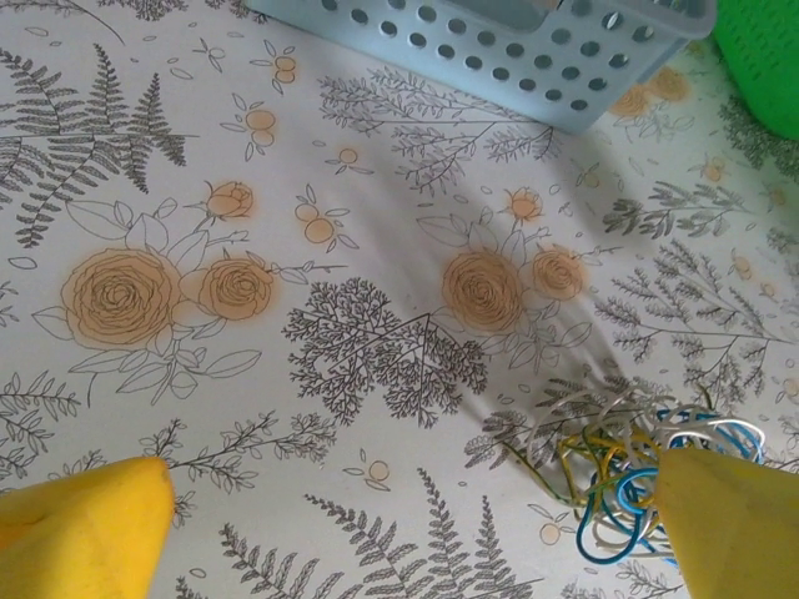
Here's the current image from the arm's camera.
In this gripper-camera shot, is the green basket at (755, 31) positioned more than 500 millimetres from the fingertips, measured point to point? Answer yes or no.
Answer: No.
With the pale blue perforated basket at (558, 65) as the goal, is the required motion of the green basket at (755, 31) to the left or to the right in the image?
Answer: left
